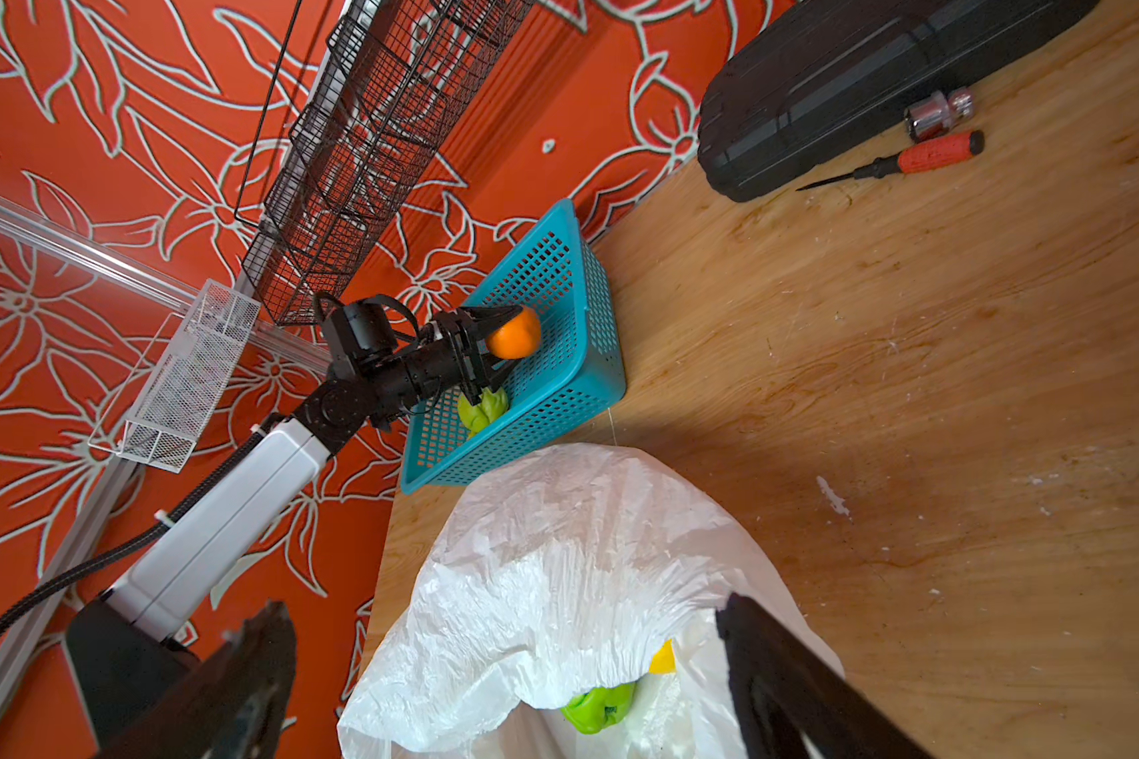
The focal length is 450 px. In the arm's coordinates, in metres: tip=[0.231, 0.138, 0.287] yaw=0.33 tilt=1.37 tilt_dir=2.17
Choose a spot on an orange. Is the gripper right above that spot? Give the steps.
Orange: pixel (514, 333)
Where the gripper would land: (967, 729)
Gap right in the image ≈ -0.201 m
Gap up in the image ≈ 0.368 m
Image right, in the arm's axes = (cos(yaw), sin(yaw)) = (cos(0.33), sin(0.33)) = (0.946, 0.324)
Image up, in the arm's axes = (-sin(yaw), cos(yaw)) = (-0.324, 0.946)
Move = gap right × image right + gap up × image up = -0.201 × (0.946, 0.324) + 0.368 × (-0.324, 0.946) = (-0.309, 0.283) m
Target = tip + move = (0.231, 0.138) + (-0.309, 0.283) = (-0.078, 0.421) m
Length of the move = √((-0.309)² + 0.283²) = 0.419 m
Lined up (within 0.02 m)? 0.419 ≥ 0.02, so no
